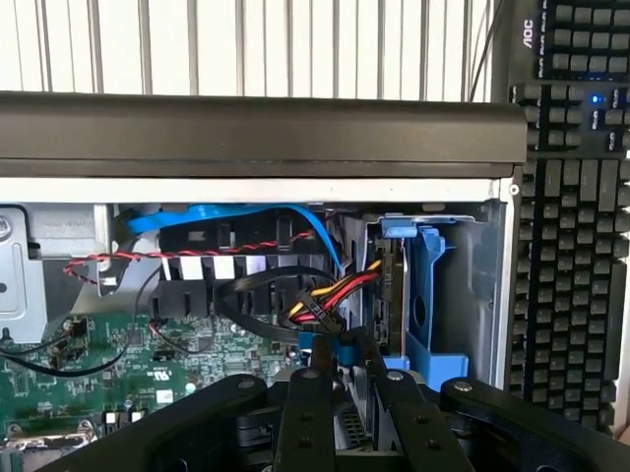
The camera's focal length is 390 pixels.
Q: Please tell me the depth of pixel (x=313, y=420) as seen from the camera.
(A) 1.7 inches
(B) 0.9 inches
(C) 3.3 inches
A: C
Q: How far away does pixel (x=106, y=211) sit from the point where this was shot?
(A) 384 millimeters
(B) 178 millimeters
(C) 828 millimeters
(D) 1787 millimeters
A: B
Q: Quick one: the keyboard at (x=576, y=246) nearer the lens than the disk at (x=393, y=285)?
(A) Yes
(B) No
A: B
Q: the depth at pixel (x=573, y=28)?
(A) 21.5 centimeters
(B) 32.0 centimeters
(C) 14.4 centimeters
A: B
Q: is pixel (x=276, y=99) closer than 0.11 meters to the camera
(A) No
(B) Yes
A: A
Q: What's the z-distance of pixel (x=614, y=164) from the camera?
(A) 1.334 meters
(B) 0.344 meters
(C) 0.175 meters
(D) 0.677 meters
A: B
